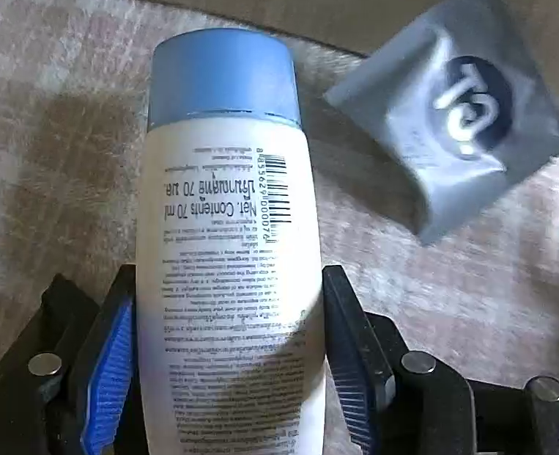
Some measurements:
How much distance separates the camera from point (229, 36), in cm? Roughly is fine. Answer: 9cm, roughly.
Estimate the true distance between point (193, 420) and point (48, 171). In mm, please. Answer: The distance is about 77mm.
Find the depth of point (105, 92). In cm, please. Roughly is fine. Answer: About 12cm from the camera.
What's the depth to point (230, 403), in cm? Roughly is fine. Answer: It's 8cm away.
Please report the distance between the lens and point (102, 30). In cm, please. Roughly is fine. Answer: Maybe 12cm.
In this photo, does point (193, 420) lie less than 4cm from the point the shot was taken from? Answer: No
